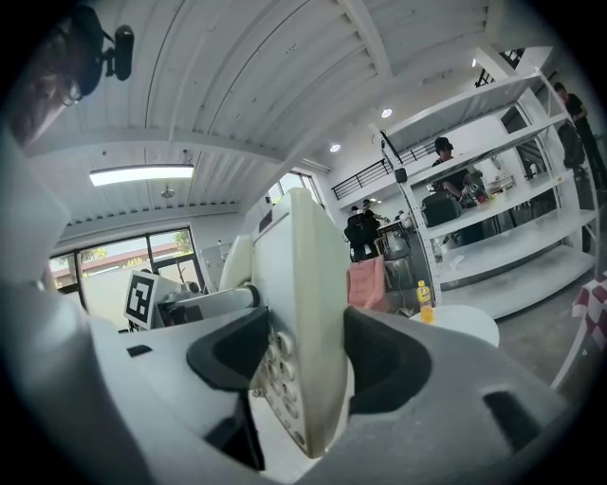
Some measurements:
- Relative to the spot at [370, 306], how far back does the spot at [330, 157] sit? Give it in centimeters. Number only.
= 592
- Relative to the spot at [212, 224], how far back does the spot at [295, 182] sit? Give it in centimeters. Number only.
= 324
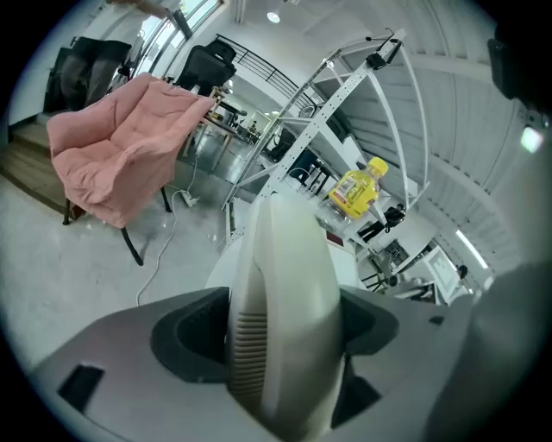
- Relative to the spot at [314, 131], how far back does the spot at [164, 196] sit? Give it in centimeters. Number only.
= 25
